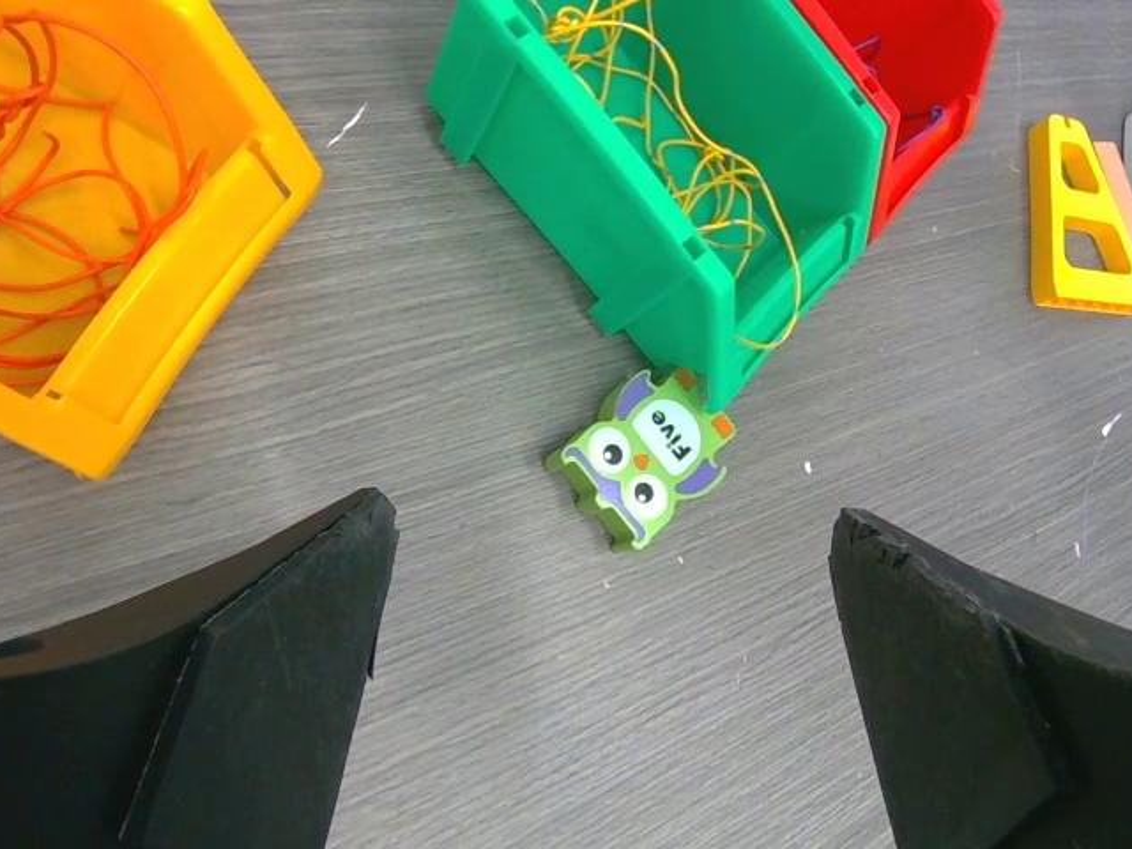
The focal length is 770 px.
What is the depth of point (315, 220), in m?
0.279
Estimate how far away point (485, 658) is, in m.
0.272
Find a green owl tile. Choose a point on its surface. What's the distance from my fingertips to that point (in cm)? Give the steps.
Where the fingertips would meet: pixel (610, 520), depth ≈ 14.9 cm
Green owl tile: pixel (639, 464), depth ≈ 29.4 cm
Forward = object depth − fingertip depth = 29.4 − 14.9 = 14.5 cm
Right of the fingertips ≈ 0.8 cm
Down from the fingertips ≈ -0.4 cm
Straight-line distance = √(forward² + right² + down²) = √(14.5² + 0.8² + (-0.4)²) = 14.5 cm
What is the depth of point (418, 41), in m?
0.313
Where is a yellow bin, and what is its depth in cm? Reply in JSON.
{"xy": [76, 420], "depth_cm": 19.9}
